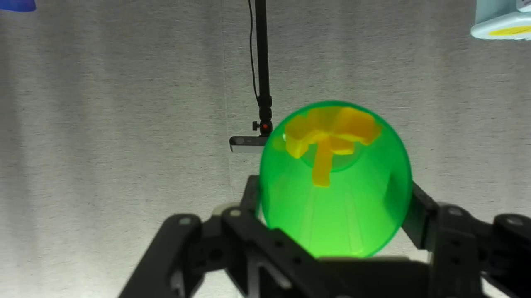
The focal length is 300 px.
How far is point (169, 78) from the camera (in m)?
1.015
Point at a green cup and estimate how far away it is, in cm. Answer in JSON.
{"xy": [339, 215], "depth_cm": 16.8}
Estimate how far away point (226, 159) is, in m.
1.019
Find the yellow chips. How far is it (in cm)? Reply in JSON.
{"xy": [332, 128], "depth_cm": 16.1}
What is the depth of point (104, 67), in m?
1.020
